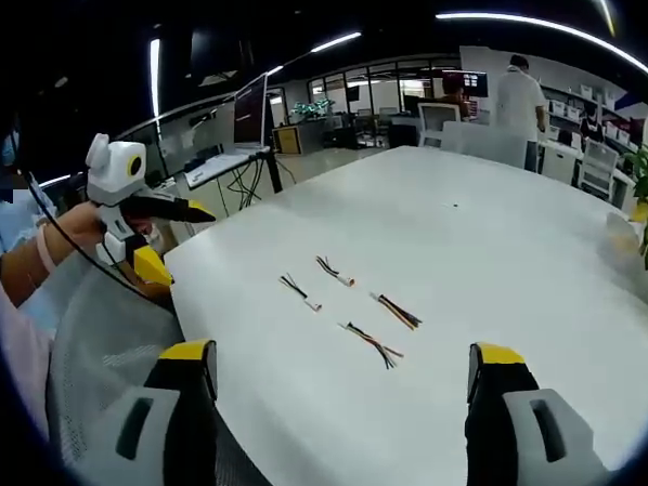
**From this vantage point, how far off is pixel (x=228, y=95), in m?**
Approximately 4.26 meters.

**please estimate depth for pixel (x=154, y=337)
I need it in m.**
Approximately 0.26 meters.

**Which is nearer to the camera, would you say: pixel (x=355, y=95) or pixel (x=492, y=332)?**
Pixel (x=492, y=332).

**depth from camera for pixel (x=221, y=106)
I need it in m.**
Approximately 4.31 meters.

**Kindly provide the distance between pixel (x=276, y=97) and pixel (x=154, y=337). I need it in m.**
Approximately 5.97 meters.

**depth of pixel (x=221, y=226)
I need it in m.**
Approximately 0.59 meters.

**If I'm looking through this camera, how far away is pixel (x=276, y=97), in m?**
Approximately 4.80 meters.

